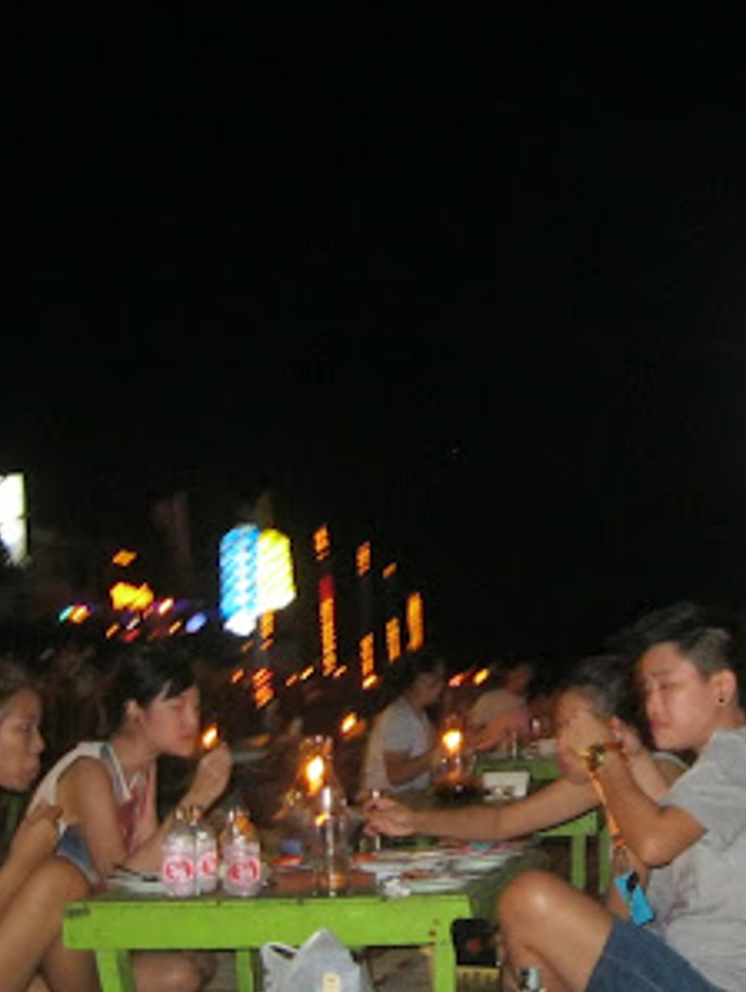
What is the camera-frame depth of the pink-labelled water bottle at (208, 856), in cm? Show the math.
Opposite edges: (204, 817), (209, 894)
Real span across the line of sight: about 22.3 cm
Span in the image = sqrt((209 - 204)^2 + (894 - 817)^2) = 77 px
Focal length: about 1760 px
Distance = focal length * real span / span in the image = 1760 * 22.3 / 77 = 509.7 cm
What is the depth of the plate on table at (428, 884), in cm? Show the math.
Opposite edges: (397, 883), (470, 879)
Real span across the line of sight: about 20.8 cm
Span in the image = sqrt((470 - 397)^2 + (883 - 879)^2) = 73 px
Distance = focal length * real span / span in the image = 1760 * 20.8 / 73 = 501.5 cm
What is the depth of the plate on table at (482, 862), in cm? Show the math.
Opposite edges: (453, 859), (513, 858)
Real span across the line of sight: about 18.4 cm
Span in the image = sqrt((513 - 453)^2 + (859 - 858)^2) = 60 px
Distance = focal length * real span / span in the image = 1760 * 18.4 / 60 = 539.7 cm
